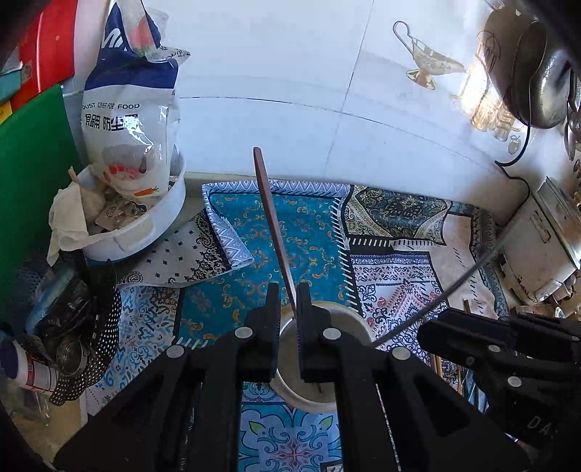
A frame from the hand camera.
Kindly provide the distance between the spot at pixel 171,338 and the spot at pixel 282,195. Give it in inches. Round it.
10 in

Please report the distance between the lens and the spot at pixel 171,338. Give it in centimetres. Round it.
21 cm

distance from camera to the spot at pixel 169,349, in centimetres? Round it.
6 cm

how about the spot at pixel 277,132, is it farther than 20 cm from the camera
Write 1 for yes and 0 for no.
1

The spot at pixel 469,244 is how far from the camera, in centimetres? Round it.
40 cm

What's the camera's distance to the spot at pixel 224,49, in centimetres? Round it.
19 cm

